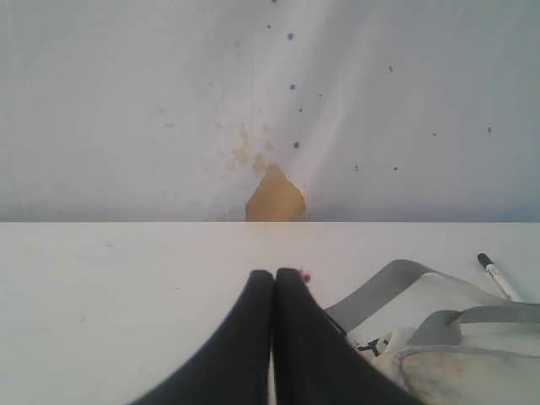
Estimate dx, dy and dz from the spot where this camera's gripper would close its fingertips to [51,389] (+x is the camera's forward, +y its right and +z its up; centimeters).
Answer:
(24.3, -19.0, -14.6)

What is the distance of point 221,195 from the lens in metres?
0.729

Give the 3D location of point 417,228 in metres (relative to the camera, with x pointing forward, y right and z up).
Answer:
(0.702, 0.249, -0.075)

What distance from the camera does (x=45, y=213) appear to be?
722mm

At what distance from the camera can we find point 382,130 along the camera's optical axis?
2.318 ft

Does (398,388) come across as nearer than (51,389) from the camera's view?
Yes

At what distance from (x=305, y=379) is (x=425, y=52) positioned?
27.05 inches

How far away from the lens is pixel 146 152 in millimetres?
692

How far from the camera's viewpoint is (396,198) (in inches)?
29.80

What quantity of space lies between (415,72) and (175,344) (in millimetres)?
538

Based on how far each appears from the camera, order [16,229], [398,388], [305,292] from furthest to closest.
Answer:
1. [16,229]
2. [305,292]
3. [398,388]

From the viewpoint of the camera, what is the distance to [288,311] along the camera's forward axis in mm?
91

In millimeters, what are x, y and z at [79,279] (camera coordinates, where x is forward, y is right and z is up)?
(528, -239, -121)

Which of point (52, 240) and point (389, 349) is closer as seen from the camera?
point (389, 349)

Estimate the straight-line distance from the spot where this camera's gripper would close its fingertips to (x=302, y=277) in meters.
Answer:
0.437

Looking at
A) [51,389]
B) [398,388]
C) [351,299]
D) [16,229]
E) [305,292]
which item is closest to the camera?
[398,388]

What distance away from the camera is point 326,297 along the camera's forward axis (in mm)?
504

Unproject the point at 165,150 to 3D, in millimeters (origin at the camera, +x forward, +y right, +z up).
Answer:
(693, -172, 55)

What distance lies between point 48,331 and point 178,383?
444 mm

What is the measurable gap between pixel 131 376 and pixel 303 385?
0.369m

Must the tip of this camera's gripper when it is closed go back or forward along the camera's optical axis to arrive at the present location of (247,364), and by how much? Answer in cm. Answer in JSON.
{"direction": "back", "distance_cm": 4.8}

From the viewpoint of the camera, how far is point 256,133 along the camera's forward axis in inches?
27.24

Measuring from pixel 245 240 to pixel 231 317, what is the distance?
0.561 metres

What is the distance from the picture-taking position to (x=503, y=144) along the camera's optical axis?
737mm

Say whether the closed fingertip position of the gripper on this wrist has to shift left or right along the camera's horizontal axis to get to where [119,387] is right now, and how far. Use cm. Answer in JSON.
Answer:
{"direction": "left", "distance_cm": 13.3}

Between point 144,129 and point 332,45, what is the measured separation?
327 mm

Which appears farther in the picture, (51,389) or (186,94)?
(186,94)
